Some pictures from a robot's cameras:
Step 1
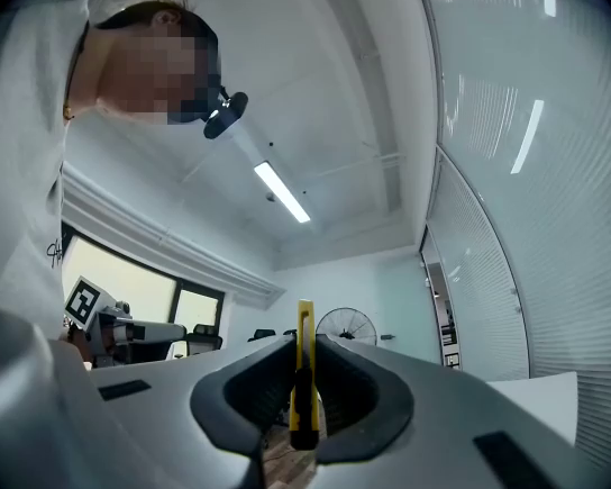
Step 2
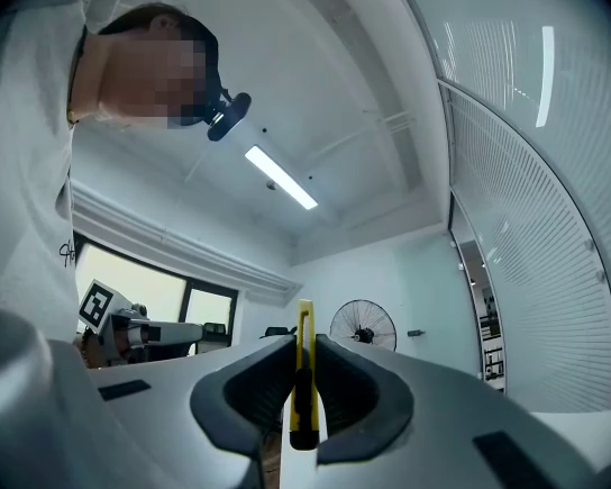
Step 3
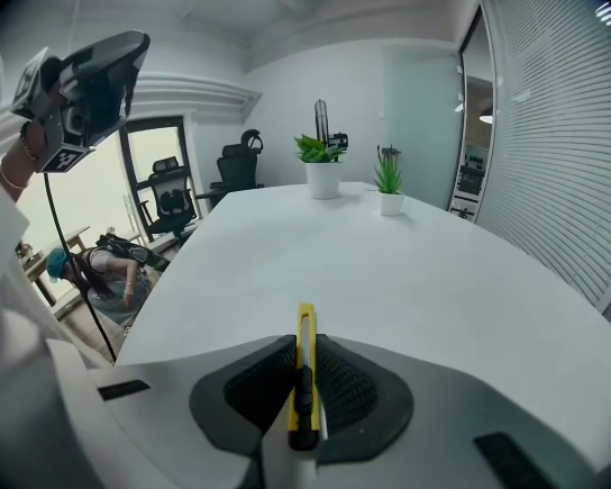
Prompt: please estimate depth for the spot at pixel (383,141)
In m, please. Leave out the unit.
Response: 1.78

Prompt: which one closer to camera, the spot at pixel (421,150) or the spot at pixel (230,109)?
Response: spot at pixel (421,150)

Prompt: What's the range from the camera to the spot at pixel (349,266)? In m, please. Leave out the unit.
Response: 0.19

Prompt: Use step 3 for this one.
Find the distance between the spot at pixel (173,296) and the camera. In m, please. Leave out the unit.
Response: 0.16

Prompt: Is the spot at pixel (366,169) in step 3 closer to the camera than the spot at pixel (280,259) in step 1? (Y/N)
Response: Y.

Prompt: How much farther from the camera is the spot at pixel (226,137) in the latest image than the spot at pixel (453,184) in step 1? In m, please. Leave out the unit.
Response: 1.41

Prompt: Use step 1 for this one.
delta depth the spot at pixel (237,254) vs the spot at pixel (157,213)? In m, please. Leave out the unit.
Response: 1.21

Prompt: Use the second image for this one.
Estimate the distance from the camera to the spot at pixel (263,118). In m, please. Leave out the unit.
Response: 1.92

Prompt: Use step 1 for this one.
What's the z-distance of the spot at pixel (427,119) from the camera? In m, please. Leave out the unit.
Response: 1.06

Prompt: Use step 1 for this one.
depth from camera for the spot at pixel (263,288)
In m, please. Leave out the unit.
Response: 3.45

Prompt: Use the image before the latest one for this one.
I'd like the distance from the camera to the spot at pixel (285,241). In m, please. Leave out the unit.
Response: 3.99

